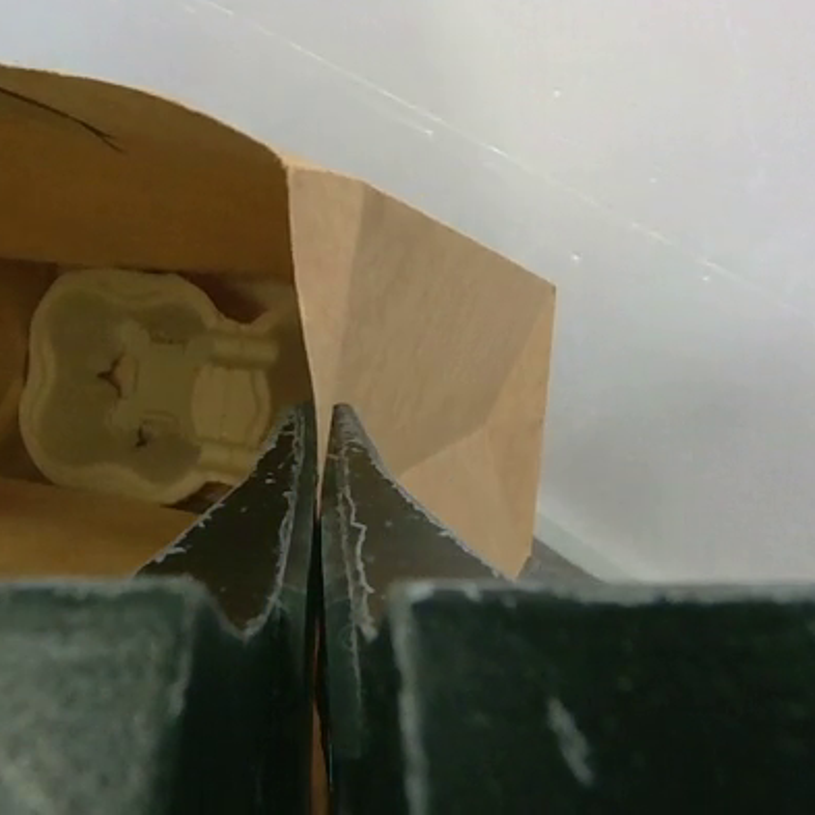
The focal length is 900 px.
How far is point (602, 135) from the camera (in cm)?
49.7
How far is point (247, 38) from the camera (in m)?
0.61
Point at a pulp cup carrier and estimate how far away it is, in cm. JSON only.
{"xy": [148, 384], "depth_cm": 30.6}
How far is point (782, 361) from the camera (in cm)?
49.6
